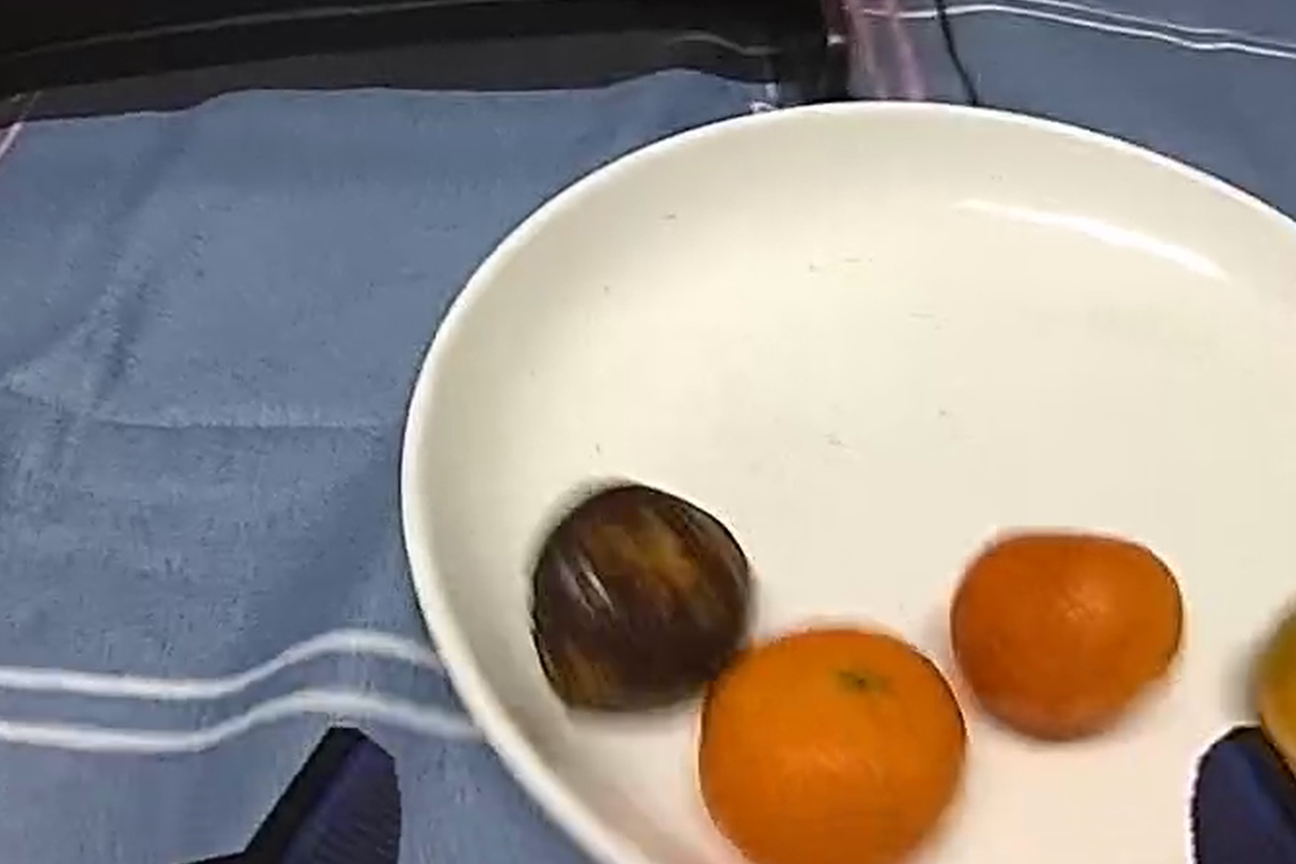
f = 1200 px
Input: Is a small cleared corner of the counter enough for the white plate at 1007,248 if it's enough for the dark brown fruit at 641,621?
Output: no
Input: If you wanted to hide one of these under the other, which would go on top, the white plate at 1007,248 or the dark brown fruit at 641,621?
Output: the white plate
